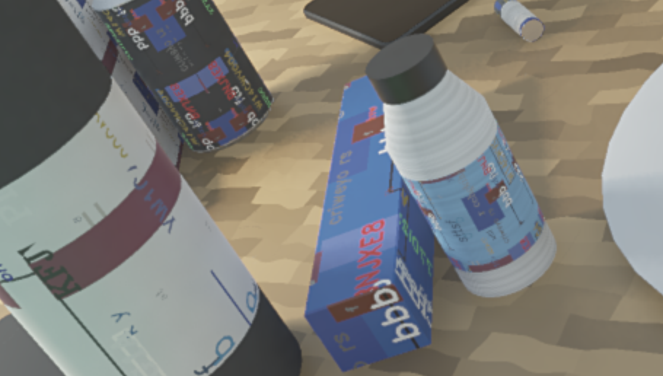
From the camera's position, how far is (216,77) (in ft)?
2.255

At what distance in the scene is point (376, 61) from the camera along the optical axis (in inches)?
16.91

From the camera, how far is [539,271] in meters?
0.457

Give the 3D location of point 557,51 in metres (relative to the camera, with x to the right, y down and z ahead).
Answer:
(0.128, -0.077, 0.602)

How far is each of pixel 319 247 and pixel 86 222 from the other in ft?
0.393

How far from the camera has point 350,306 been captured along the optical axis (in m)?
0.450

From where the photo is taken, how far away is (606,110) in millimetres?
532

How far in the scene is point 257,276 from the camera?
570 millimetres

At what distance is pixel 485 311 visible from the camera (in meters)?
0.458

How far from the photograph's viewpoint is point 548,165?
0.519 meters

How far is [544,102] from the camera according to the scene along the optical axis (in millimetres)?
566

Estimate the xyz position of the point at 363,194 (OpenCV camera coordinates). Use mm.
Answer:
(15, 3, 508)

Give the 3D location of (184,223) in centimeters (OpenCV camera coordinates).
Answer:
(-5.9, 1.4, 43.9)
